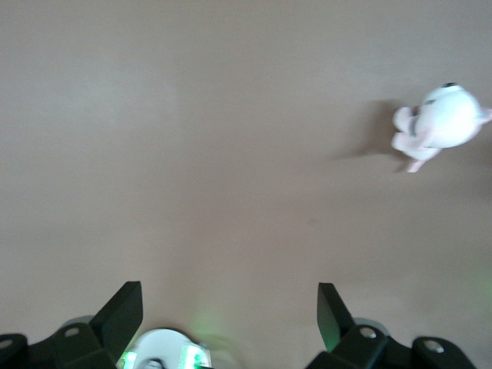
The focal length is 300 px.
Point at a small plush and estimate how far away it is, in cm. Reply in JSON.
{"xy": [450, 118], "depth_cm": 51.3}
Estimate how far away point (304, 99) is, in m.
0.644
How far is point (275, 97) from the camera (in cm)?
63.9
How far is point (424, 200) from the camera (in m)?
0.716
